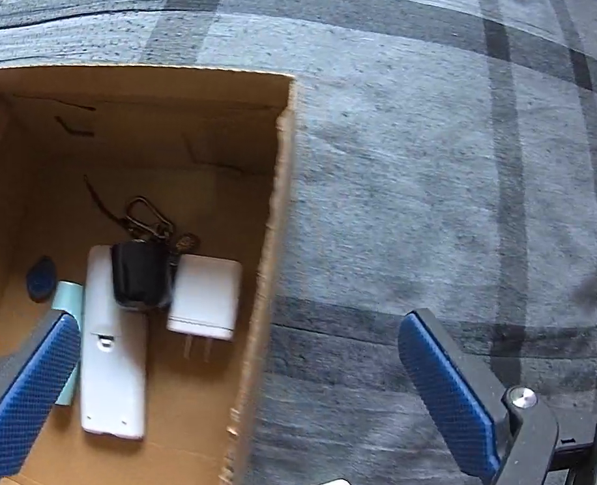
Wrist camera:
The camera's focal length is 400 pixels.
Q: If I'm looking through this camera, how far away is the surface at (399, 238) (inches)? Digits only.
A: 11.2
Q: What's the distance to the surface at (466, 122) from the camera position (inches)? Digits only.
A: 12.3
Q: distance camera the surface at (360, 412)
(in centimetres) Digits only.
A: 25.5
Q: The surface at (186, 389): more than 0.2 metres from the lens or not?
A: Yes.
